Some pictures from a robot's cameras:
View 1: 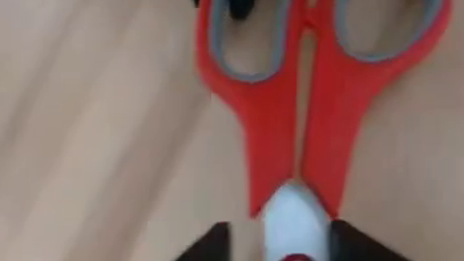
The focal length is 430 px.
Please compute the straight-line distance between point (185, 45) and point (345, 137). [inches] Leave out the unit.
2.9
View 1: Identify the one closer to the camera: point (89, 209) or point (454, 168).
point (454, 168)
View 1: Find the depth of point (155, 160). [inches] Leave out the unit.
6.3
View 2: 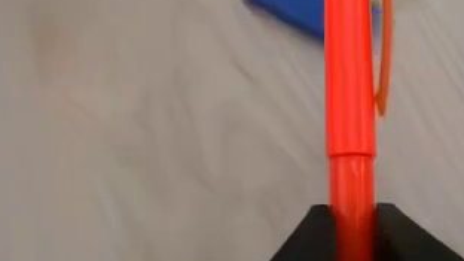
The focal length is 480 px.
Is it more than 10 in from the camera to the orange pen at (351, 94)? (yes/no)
No.
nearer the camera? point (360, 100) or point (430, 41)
point (360, 100)
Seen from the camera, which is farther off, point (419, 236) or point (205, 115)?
point (205, 115)
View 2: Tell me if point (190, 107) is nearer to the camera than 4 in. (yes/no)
No.
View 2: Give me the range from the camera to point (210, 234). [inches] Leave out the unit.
5.8
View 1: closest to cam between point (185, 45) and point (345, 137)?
point (345, 137)
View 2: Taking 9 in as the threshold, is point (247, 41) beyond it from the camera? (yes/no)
No.
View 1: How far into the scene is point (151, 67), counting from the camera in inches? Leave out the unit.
6.6
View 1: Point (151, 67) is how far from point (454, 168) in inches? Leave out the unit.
4.4
